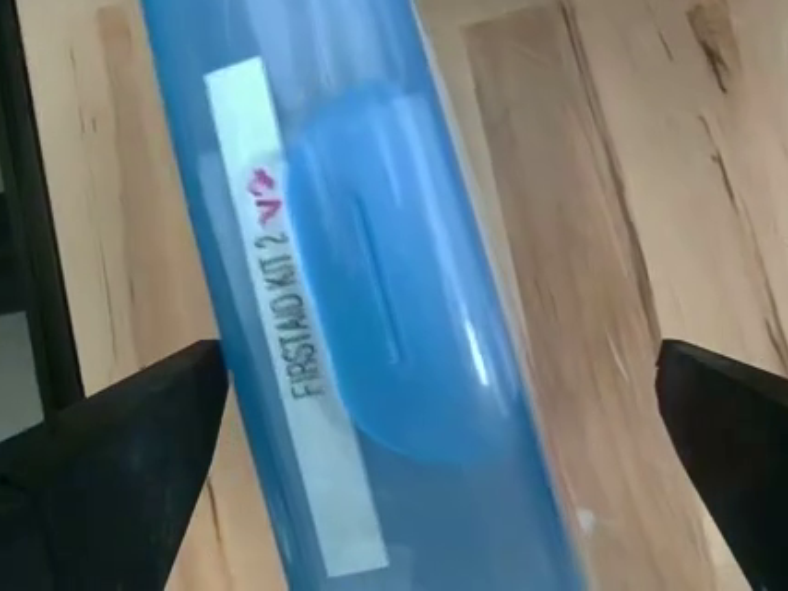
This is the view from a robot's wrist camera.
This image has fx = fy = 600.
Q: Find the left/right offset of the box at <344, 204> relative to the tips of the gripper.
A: Left: 0.7 inches
